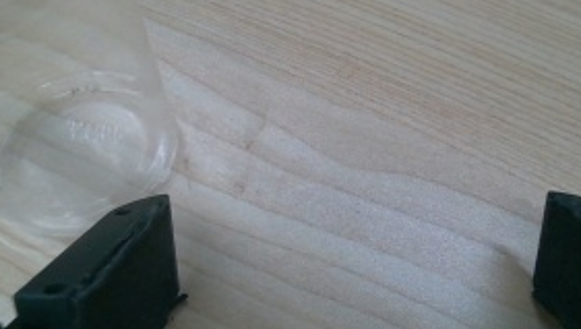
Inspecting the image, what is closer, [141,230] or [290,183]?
[141,230]

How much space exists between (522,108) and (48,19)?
0.486 ft

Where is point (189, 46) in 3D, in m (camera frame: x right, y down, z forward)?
(-0.031, -0.036, 0.141)

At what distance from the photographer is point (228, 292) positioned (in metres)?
0.101

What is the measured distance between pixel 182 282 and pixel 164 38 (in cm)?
7.9

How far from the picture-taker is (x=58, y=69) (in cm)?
13.9

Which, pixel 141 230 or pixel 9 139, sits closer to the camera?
pixel 141 230

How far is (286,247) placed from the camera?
0.106 meters

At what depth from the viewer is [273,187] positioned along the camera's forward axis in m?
0.114

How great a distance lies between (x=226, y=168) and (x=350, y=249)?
1.51 inches

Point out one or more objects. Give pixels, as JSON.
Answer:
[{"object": "glass", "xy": [79, 158]}]

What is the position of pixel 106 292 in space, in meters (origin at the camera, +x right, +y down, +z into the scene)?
(-0.025, 0.018, 0.062)

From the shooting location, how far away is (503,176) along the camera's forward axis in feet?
0.369

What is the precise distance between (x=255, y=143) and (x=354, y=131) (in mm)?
27

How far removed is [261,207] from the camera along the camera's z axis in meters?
0.112

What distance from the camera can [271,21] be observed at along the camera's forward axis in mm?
145

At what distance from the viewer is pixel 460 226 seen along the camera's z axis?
0.106m
